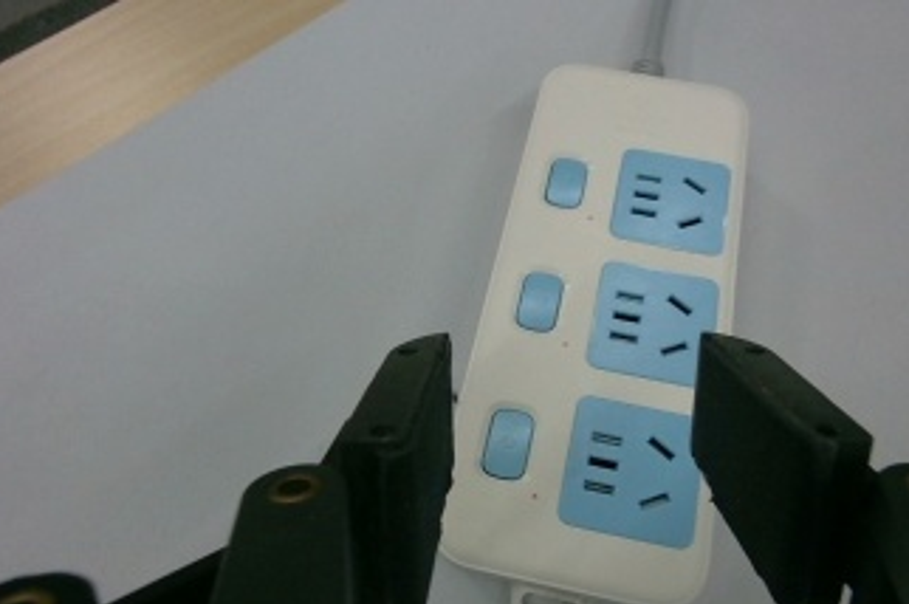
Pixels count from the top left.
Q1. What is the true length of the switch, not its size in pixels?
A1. 0.018 m.

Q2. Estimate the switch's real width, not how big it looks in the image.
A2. 0.012 m.

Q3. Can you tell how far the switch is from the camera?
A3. 0.162 m.

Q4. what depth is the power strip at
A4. 0.172 m.

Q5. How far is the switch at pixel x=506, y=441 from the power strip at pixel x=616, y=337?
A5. 0.042 m.

